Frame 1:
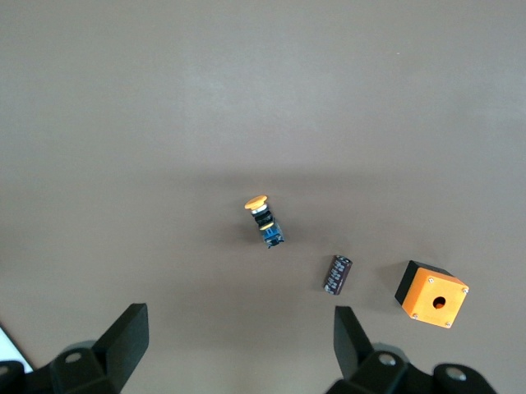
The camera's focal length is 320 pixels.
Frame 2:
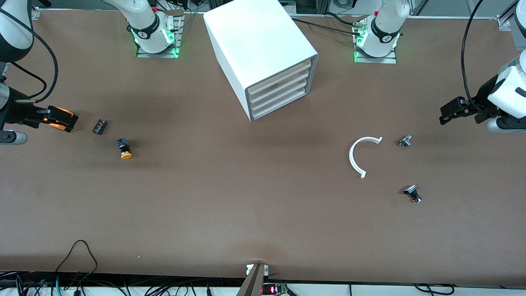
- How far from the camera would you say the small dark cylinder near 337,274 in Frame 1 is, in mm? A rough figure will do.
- Depth: 526 mm.
